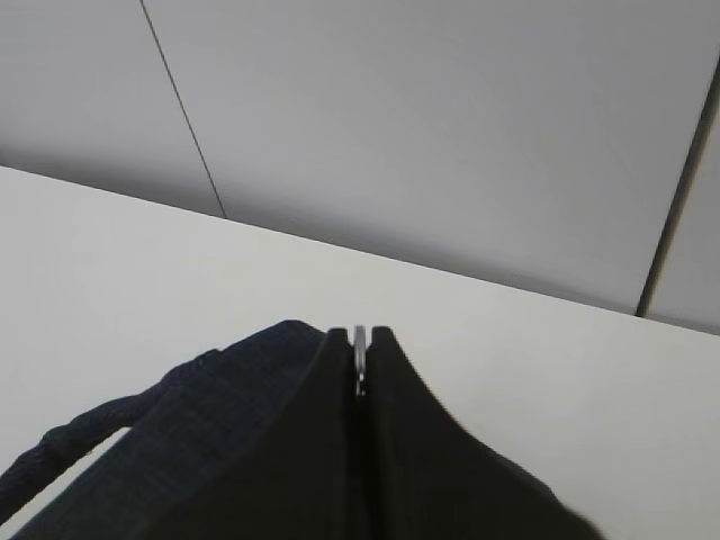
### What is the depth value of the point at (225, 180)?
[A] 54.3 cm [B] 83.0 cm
[A] 54.3 cm

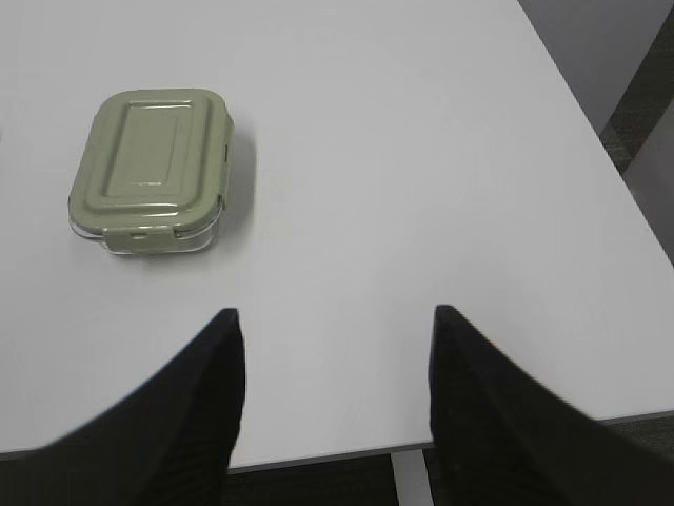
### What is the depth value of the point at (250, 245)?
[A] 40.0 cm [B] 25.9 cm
[A] 40.0 cm

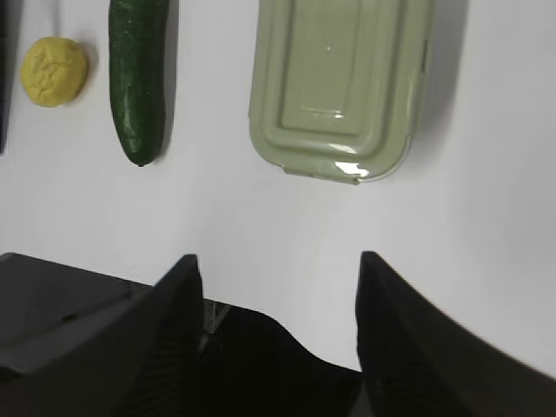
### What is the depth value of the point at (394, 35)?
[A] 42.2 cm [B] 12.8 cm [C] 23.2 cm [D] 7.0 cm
[C] 23.2 cm

